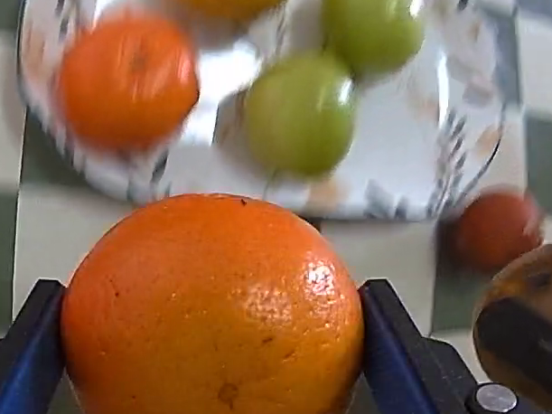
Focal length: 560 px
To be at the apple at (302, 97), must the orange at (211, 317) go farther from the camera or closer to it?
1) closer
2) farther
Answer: 2
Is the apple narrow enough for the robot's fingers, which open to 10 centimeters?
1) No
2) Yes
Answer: 2
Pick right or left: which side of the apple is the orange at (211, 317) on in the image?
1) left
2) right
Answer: 1
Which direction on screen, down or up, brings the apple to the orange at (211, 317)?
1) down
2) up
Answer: 1
